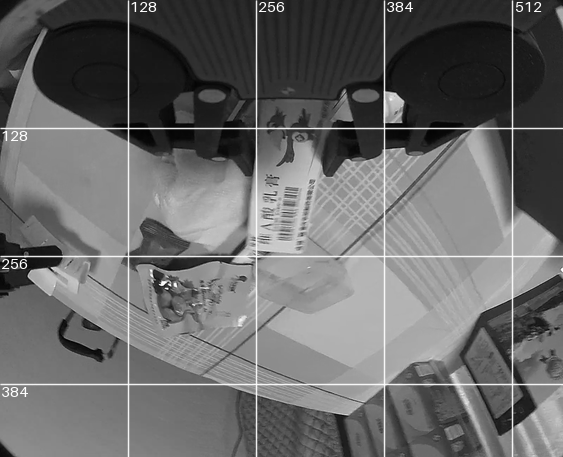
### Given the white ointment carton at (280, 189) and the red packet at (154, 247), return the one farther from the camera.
The red packet

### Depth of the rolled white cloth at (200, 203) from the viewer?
Approx. 15.6 cm

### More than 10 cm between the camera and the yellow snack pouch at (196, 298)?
Yes

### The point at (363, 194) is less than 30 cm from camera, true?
Yes

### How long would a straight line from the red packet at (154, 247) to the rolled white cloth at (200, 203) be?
Approx. 7.2 cm

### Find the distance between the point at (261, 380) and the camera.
Approx. 34.2 cm

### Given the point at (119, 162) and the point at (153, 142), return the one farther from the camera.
The point at (119, 162)

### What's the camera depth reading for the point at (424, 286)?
Approx. 27.4 cm

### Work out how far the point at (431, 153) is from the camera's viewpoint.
Approx. 19.6 cm

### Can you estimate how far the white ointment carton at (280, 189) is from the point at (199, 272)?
Approx. 10.7 cm

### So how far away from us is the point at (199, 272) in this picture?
Approx. 20.6 cm

